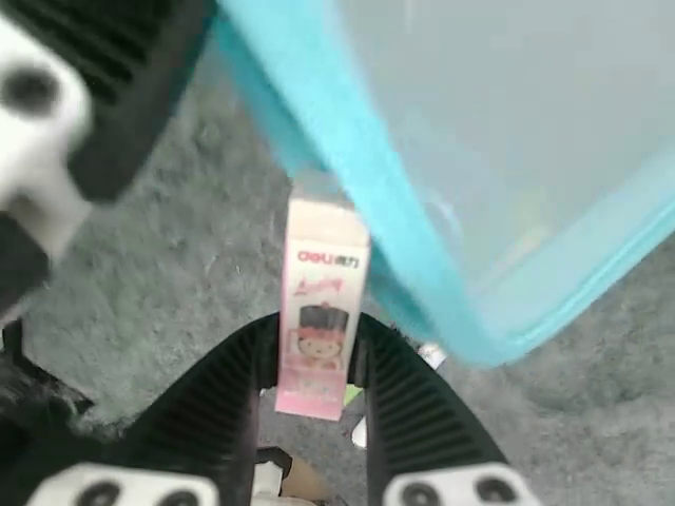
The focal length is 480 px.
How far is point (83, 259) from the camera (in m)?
0.216
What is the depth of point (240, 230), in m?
0.208
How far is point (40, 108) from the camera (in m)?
0.061
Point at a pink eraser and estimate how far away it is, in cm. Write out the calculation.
Location: (322, 300)
Edges: (282, 300), (360, 306)
Size in the image = √((360 - 282)² + (306 - 300)²) = 78 px
Real size ≈ 1.8 cm
Distance = focal length × real size / size in the image = 480 × 1.8 / 78 = 11.1 cm
